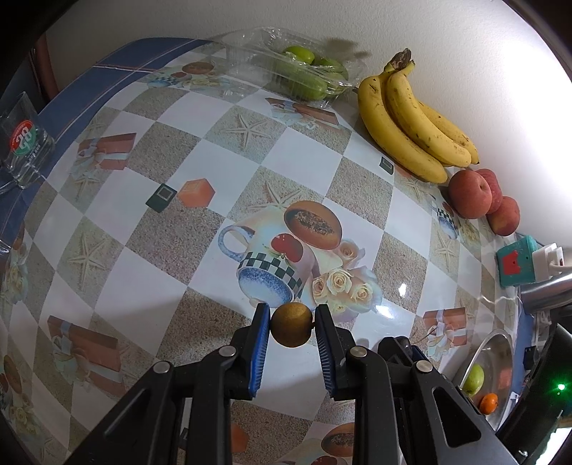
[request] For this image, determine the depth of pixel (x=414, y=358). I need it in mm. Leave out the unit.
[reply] 159
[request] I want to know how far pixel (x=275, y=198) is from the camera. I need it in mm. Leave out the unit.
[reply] 186
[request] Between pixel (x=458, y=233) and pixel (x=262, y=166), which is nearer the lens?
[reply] pixel (x=262, y=166)
